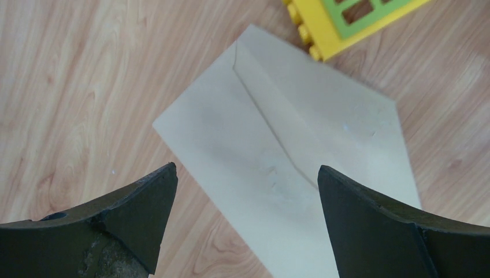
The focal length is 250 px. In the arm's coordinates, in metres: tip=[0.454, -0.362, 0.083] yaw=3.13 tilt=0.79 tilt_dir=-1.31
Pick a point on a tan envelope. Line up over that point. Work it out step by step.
Tan envelope: pixel (289, 139)
Where the gripper would land: (267, 152)
Gap right in the image ≈ 0.018 m
Gap up in the image ≈ 0.011 m
Image right, in the arm's axes = (cos(yaw), sin(yaw)) = (cos(3.13), sin(3.13)) = (-1.000, 0.012)
Image up, in the arm's axes = (-sin(yaw), cos(yaw)) = (-0.012, -1.000)
Move = gap right × image right + gap up × image up = 0.018 × (-1.000, 0.012) + 0.011 × (-0.012, -1.000) = (-0.018, -0.011) m
Target = tip + move = (0.454, -0.362) + (-0.018, -0.011) = (0.436, -0.373) m
Distance to move = √((-0.018)² + (-0.011)²) = 0.021 m
Lined up before moving (within 0.02 m)? 0.021 ≥ 0.02, so no
